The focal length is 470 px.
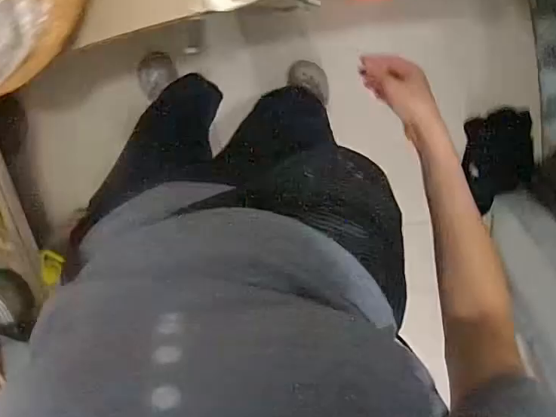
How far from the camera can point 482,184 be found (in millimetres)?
1282

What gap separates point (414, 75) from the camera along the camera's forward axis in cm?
53.0

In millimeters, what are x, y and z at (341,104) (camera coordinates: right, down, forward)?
(180, -280, 1238)

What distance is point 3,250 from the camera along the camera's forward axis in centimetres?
110.5

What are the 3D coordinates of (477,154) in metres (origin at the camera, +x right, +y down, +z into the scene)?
(0.586, -0.151, 1.246)

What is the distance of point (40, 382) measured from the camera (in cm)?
18.6

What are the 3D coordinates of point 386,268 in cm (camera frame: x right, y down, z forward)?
(10.0, 5.2, 41.1)

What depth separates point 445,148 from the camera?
459 mm

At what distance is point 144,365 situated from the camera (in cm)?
20.0

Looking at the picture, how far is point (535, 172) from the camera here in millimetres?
1247

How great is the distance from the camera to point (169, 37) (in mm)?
1162

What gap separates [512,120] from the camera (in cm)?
121.7
